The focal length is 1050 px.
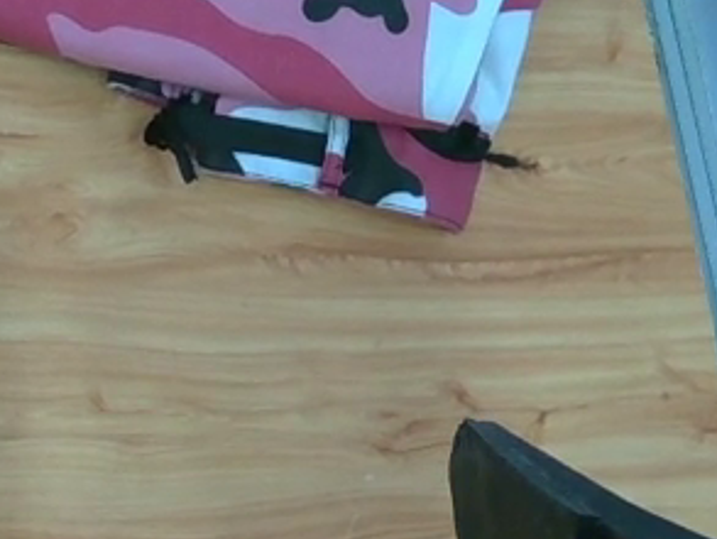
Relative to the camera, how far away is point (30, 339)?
1.339ft

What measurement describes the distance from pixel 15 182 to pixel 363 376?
0.17 meters

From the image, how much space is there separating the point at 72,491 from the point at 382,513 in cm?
13.0

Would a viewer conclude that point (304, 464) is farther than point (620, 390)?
No

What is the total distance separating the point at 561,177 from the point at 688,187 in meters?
0.09

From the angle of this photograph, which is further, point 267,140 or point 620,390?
point 620,390

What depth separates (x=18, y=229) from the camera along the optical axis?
420mm

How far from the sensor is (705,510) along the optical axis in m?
0.50

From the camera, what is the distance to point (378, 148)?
0.47 meters

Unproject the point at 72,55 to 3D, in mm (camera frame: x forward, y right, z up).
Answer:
(425, -119, 89)

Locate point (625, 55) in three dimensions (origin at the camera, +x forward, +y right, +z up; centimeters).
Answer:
(57.2, 13.3, 10.9)

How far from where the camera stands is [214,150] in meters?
0.45

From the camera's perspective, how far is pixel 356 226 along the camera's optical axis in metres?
0.48

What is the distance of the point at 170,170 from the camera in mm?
455

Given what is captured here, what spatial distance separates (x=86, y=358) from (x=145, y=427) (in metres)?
0.04

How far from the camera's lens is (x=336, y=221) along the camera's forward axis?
47.8 centimetres

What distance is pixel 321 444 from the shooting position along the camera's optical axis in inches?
17.42

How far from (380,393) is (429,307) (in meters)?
0.05

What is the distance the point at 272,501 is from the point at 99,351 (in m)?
0.09

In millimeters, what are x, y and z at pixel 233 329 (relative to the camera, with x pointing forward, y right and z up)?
(443, -54, -25)
